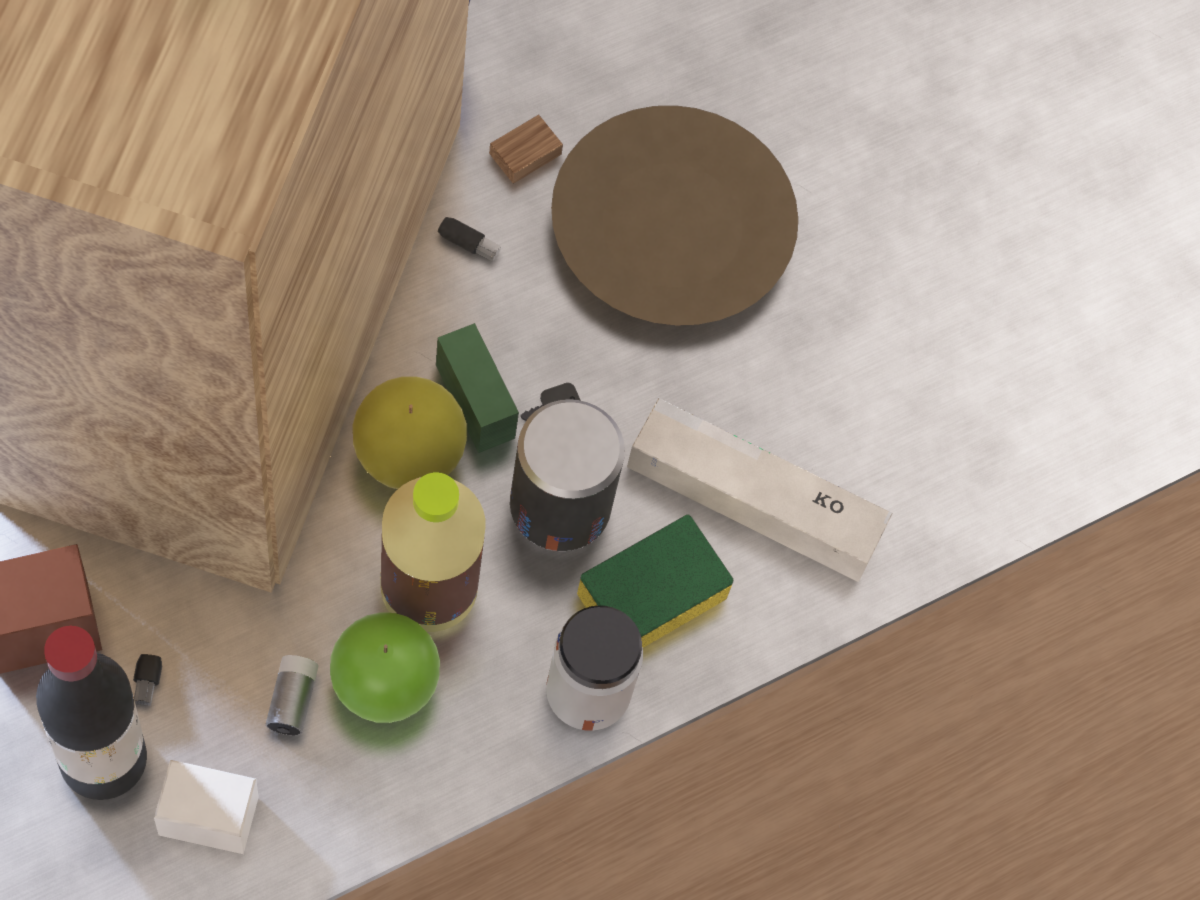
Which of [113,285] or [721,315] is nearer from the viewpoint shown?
[113,285]

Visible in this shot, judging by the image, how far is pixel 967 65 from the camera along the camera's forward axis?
2.082 meters

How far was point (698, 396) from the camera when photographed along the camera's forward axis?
1949mm

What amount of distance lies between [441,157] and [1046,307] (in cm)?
47.4

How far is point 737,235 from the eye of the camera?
2.000 m

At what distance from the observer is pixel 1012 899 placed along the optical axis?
2470mm

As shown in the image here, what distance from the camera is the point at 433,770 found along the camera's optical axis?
1819mm

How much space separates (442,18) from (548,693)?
0.469 metres

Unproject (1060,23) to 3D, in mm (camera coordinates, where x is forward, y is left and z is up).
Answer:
(2106, -369, 342)

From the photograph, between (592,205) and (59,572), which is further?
(592,205)

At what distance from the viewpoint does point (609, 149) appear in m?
2.008

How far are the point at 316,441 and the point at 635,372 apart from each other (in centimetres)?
26.5

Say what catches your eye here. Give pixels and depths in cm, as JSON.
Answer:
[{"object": "plug", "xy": [146, 677], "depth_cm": 181.6}, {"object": "bottle", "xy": [90, 717], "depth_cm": 164.9}]

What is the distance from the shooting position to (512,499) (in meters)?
1.873

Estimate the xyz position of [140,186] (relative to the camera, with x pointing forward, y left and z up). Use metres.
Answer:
(1.404, 0.246, 0.141)

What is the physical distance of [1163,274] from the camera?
202.3 cm

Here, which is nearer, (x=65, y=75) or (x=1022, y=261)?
(x=65, y=75)

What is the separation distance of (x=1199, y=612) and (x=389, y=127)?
1.220 m
